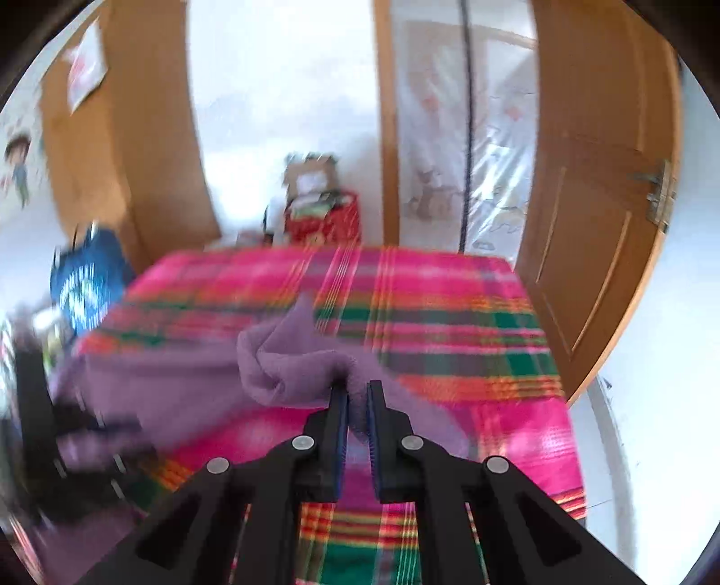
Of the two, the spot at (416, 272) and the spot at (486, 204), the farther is the spot at (486, 204).
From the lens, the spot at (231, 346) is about 0.286 metres away.
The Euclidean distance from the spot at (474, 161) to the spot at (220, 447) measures 1.569 metres.
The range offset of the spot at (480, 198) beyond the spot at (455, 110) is 0.284 metres.
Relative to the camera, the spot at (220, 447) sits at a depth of 0.201 metres.
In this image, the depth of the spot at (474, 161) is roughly 1.212 metres.
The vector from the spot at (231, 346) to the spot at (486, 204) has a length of 1.527 metres.
